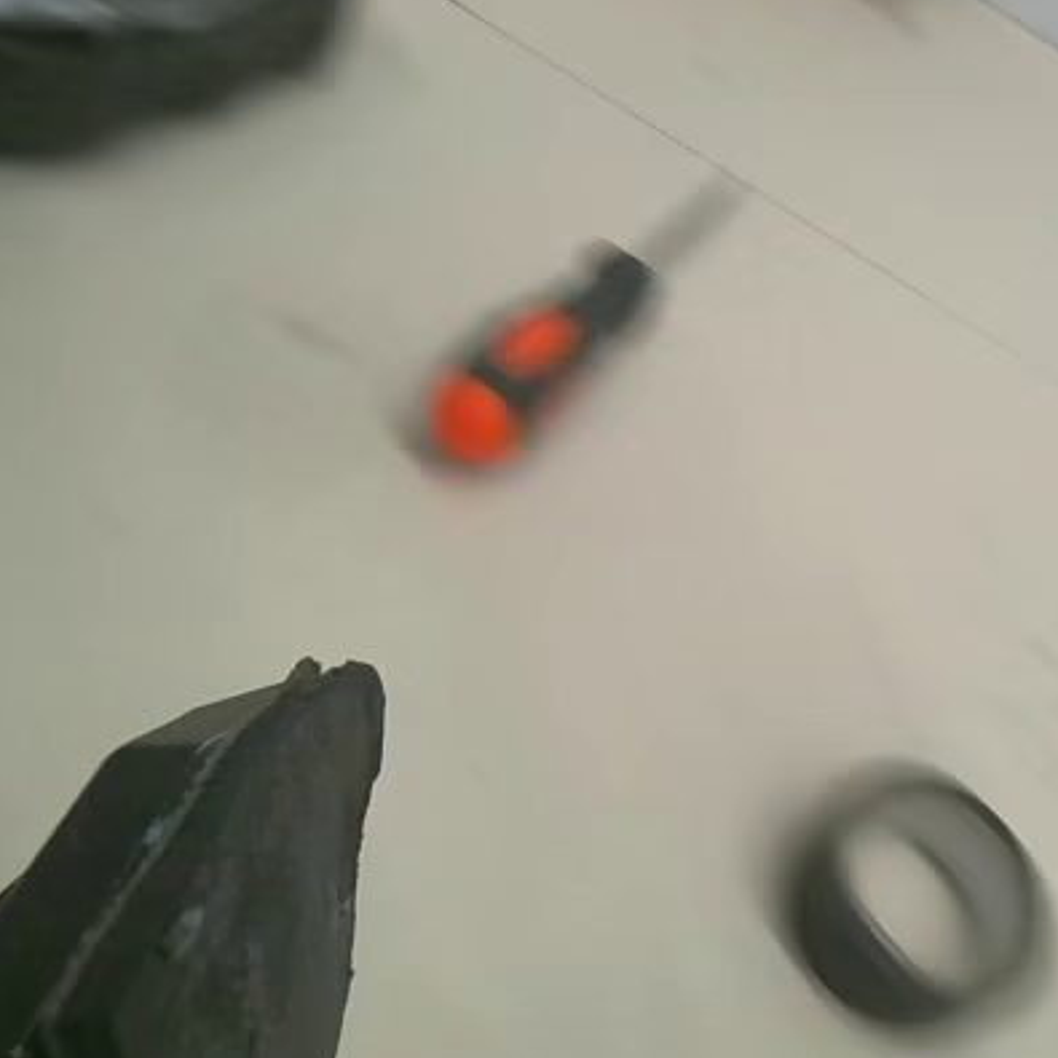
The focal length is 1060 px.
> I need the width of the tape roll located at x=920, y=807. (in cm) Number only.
4.8
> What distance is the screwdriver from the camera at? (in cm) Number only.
23.9
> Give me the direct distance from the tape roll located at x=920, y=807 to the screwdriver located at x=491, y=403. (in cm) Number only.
13.0
